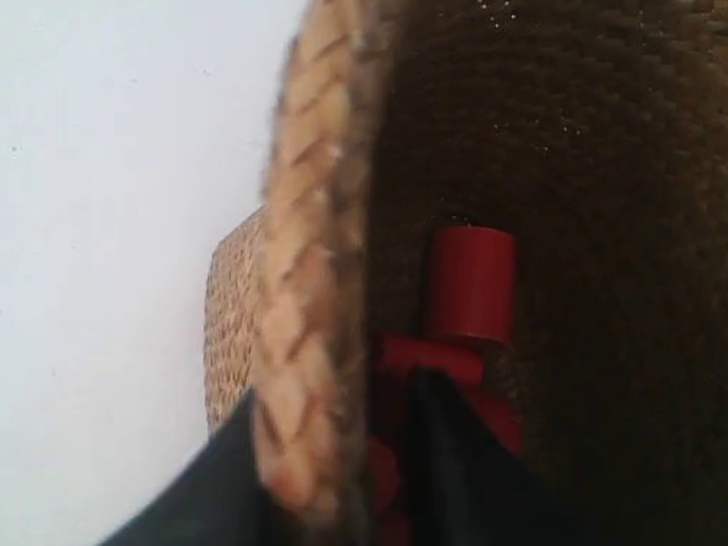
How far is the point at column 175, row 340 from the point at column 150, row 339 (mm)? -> Looks like 11 millimeters.
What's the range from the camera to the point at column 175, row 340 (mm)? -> 313 millimeters from the camera.
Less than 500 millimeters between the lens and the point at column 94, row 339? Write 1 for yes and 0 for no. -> 1
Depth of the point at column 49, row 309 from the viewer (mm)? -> Roughly 292 millimeters from the viewpoint.
